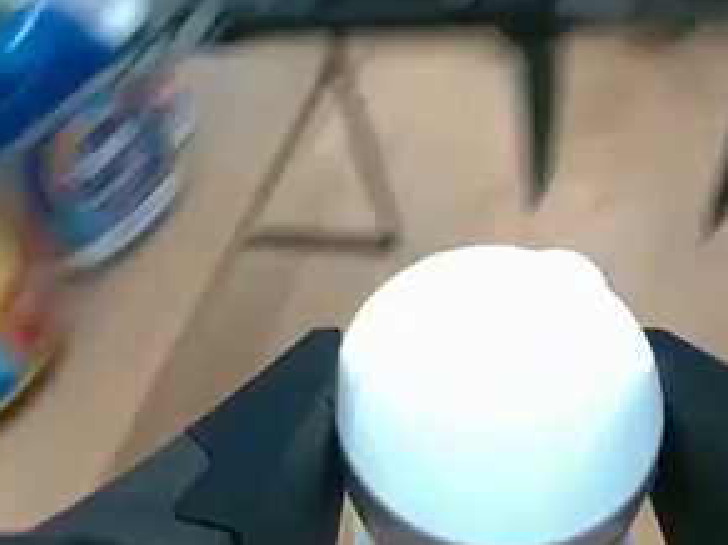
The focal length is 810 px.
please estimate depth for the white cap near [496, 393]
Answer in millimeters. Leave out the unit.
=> 88
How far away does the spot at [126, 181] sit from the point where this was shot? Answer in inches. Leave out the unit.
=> 12.2
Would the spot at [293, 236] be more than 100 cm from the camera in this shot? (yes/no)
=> no
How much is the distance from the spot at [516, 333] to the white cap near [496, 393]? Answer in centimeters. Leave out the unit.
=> 0.8
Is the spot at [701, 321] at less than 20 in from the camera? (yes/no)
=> yes
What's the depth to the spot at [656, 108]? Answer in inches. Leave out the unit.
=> 20.8
